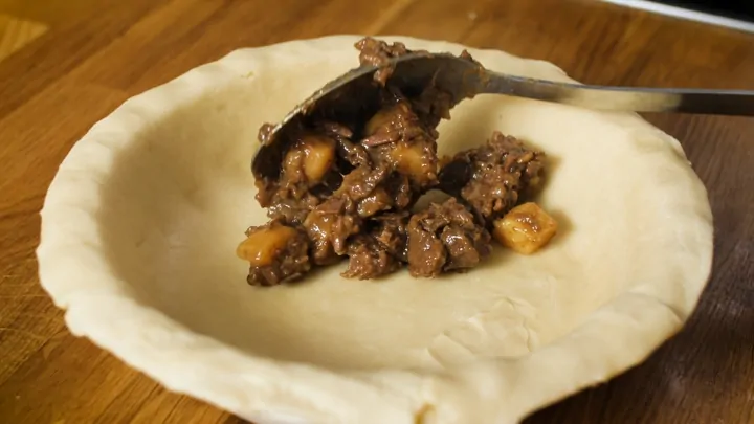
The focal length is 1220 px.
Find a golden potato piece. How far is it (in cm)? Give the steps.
Position in the image: (525, 228)
Endpoints: (492, 233), (556, 224)
Size in the image = √((556 - 492)² + (233 - 224)²) = 65 px
Real size ≈ 2.2 cm
Depth = focal length · real size / size in the image = 1220 · 2.2 / 65 = 41.3 cm
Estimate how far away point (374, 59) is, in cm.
40.6
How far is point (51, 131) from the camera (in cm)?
50.3
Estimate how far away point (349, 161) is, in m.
0.413
